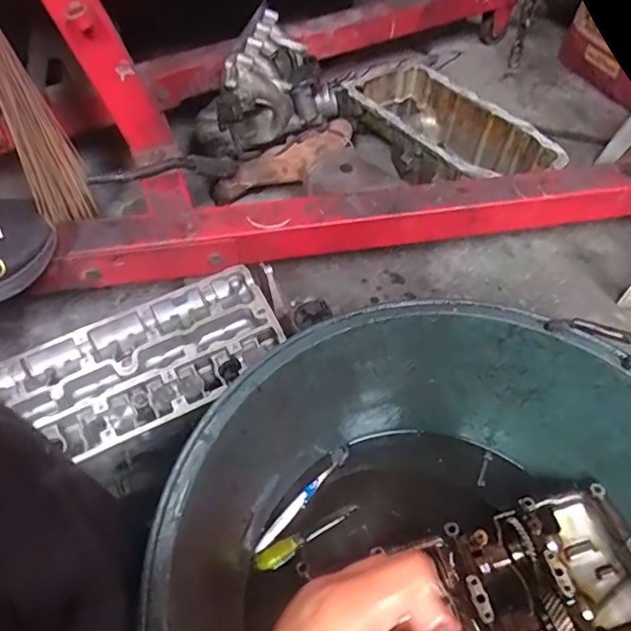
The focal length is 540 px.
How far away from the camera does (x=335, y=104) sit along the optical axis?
114.6cm

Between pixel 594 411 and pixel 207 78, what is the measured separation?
1010 millimetres

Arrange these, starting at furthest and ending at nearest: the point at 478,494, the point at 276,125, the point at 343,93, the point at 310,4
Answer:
1. the point at 310,4
2. the point at 343,93
3. the point at 276,125
4. the point at 478,494

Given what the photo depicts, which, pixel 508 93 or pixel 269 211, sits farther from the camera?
pixel 508 93

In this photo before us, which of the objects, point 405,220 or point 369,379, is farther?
point 405,220

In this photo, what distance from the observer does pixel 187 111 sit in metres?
1.247

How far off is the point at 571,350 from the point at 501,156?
0.650 m

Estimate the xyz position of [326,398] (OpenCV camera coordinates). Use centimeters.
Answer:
(1.4, 10.8, 69.3)

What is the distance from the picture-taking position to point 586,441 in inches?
27.05

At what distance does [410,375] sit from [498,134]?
691mm

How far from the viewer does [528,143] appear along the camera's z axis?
1085 millimetres

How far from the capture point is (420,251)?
1057 mm

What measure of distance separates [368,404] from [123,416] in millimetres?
328

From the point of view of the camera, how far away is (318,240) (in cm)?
88.4

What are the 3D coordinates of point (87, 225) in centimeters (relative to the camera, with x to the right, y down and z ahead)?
(-36.6, -14.5, 85.7)

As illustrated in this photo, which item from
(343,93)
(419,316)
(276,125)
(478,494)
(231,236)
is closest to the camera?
(419,316)

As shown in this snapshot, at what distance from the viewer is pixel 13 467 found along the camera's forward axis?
353 mm

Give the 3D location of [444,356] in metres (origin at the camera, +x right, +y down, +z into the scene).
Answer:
(0.166, 0.052, 0.691)

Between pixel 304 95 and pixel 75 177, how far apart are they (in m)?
0.465

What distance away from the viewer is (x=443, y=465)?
0.963 m

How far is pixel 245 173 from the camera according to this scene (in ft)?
3.636

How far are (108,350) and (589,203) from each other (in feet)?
2.687

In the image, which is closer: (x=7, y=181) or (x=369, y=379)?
(x=369, y=379)
